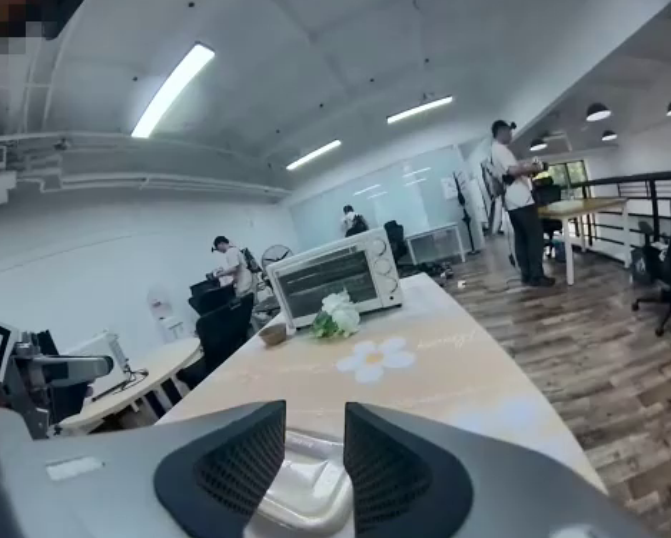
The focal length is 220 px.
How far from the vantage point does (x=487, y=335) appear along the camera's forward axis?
0.394m

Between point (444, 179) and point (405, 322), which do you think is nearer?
point (405, 322)

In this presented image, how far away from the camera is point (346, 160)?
4.915 m

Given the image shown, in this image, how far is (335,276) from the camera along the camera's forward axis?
71.6cm

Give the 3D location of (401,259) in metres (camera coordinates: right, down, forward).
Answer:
(1.488, -0.225, 4.851)

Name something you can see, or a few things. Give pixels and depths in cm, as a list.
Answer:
- tray (299, 488): 16.8 cm

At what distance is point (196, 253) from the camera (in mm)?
3214

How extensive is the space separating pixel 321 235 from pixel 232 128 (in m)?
3.112

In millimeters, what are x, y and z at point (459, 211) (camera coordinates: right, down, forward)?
(2611, -1250, 4262)

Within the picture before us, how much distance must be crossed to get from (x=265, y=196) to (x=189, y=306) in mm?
3457

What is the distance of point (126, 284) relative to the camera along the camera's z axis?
212.5cm

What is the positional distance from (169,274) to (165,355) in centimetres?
227.8

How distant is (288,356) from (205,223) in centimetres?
383.1

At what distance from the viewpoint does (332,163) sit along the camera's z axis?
5.038m

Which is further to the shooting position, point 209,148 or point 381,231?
point 209,148

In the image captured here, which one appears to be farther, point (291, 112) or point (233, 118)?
point (291, 112)

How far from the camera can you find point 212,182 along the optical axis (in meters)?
3.284

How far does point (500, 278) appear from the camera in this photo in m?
2.578
